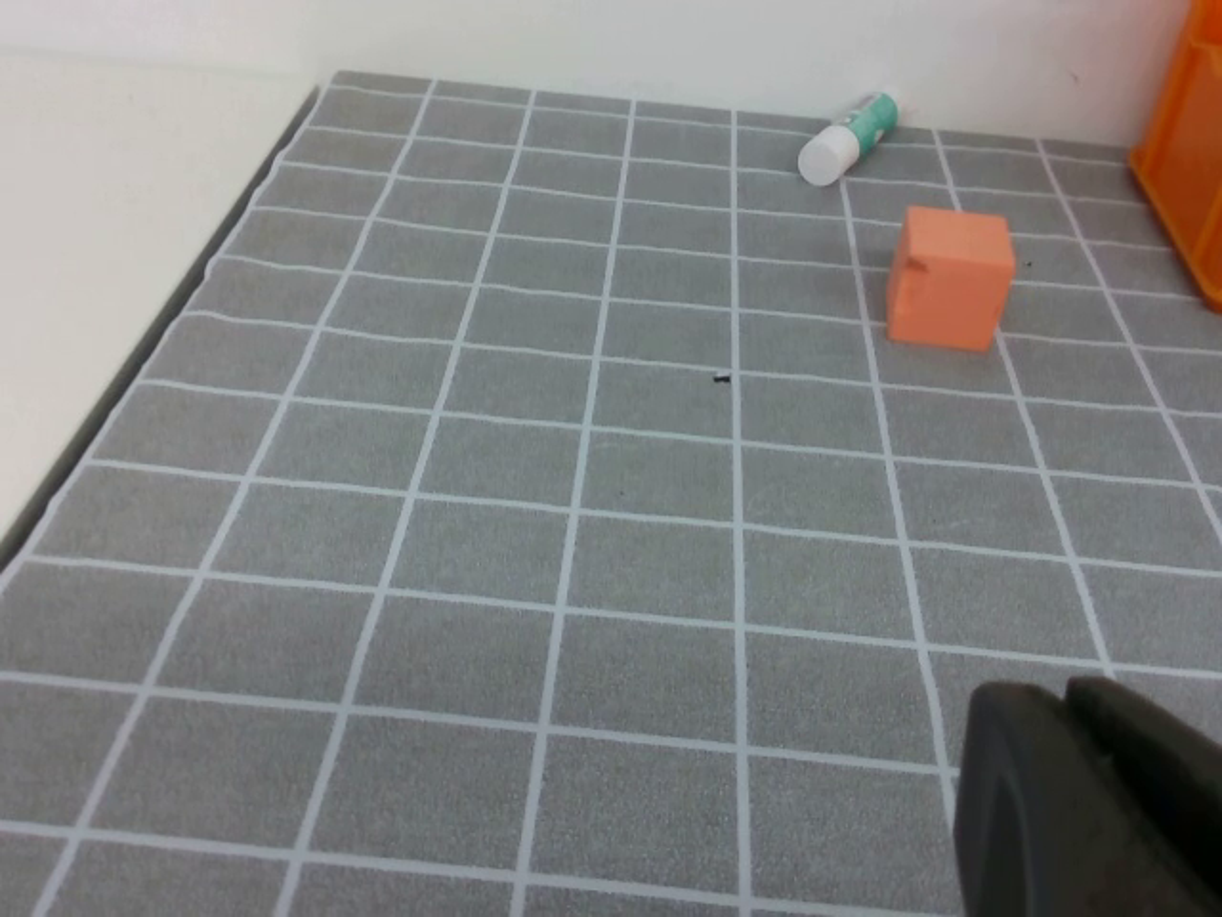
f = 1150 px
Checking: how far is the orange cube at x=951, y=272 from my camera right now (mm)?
414 mm
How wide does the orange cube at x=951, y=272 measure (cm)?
4.1 cm
